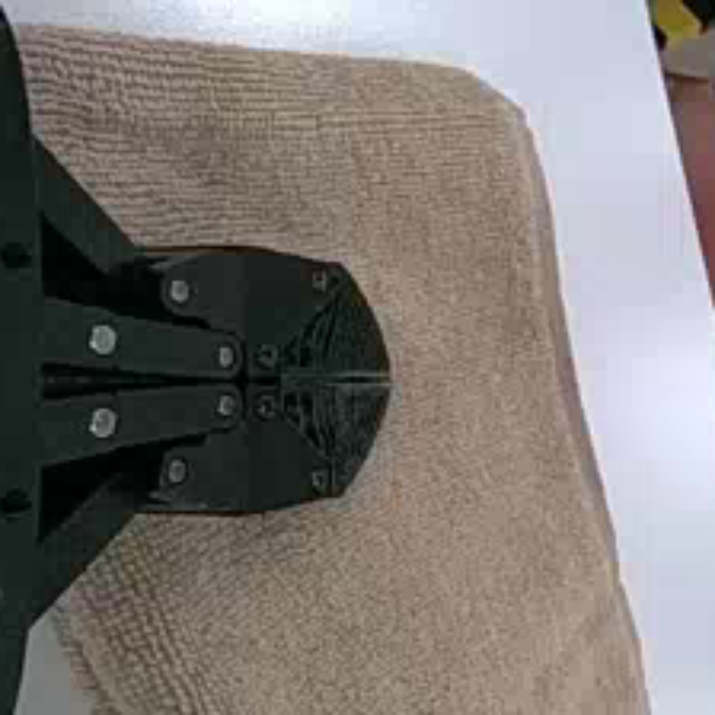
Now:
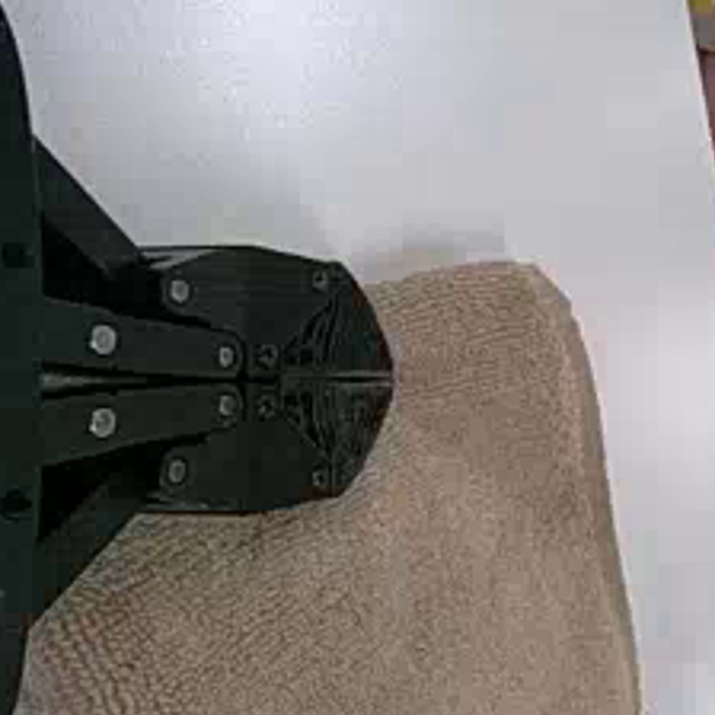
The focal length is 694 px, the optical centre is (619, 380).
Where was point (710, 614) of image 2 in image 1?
[691, 652]
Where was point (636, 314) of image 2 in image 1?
[599, 334]
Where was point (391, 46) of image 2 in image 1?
[305, 50]
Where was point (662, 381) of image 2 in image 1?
[629, 404]
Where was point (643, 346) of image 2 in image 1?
[607, 367]
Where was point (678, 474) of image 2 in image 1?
[650, 502]
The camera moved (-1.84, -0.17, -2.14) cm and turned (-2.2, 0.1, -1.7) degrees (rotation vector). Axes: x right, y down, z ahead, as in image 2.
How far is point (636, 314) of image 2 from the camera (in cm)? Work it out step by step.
Same point in image 1: (599, 334)
Lens distortion: small
With the camera's turn undone = (599, 334) rotated by (2.2, -0.1, 1.7) degrees = (599, 307)
Disparity in x = 599 − 636 = -37 px
Pixels from centre = 599 − 619 = -20 px
Depth = (focal length × move right − pixels from centre × move ahead) / disparity = (694 × (-1.84) − (-20) × (-2.14)) / (-37) = (-1276.96 − 42.8) / (-37) = -1319.76 / (-37) = 35.7 cm
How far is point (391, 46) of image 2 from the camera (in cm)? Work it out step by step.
Same point in image 1: (305, 50)
Lens distortion: small
With the camera's turn undone = (305, 50) rotated by (2.2, -0.1, 1.7) degrees = (308, 7)
Disparity in x = 308 − 391 = -83 px
Pixels from centre = 308 − 619 = -311 px
Depth = (focal length × move right − pixels from centre × move ahead) / disparity = (694 × (-1.84) − (-311) × (-2.14)) / (-83) = (-1276.96 − 665.54) / (-83) = -1942.5 / (-83) = 23.4 cm
